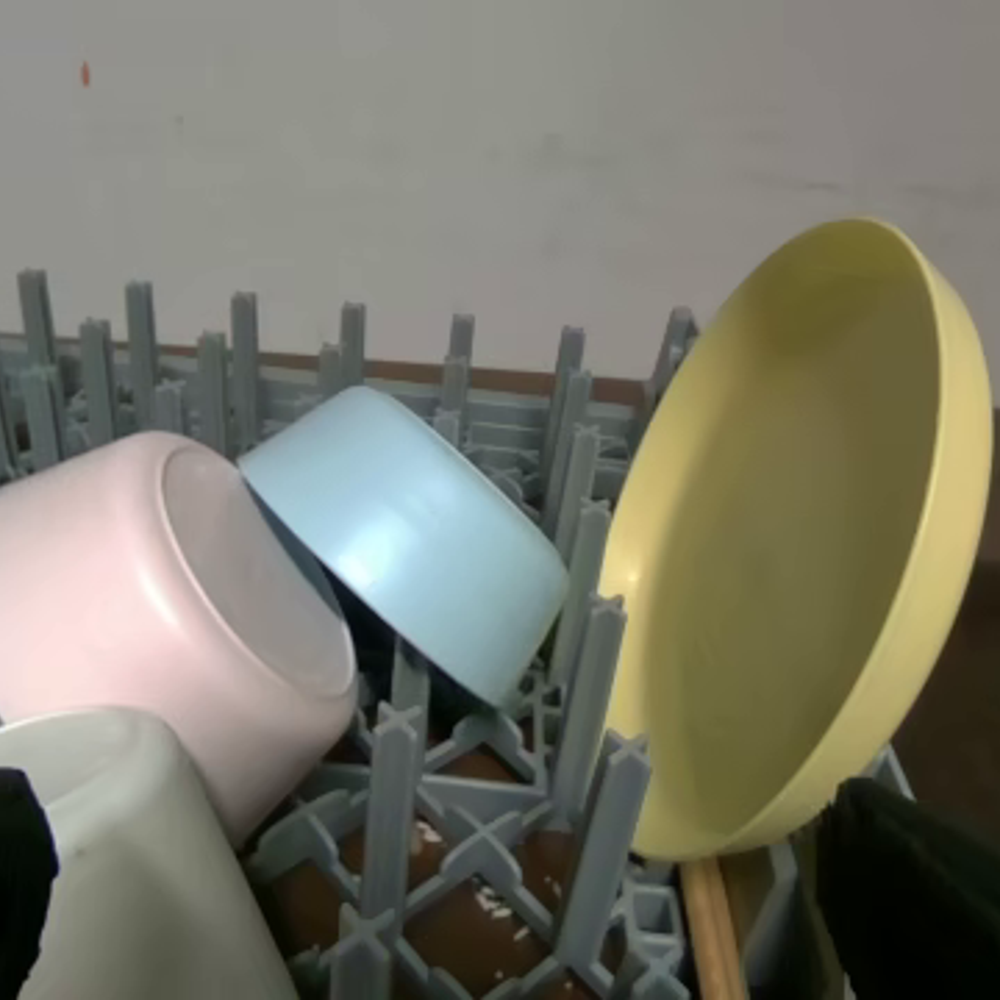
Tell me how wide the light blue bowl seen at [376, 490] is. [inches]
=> approximately 1.9 inches
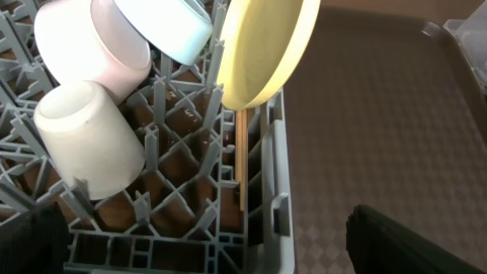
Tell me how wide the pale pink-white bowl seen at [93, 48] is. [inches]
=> approximately 4.2 inches
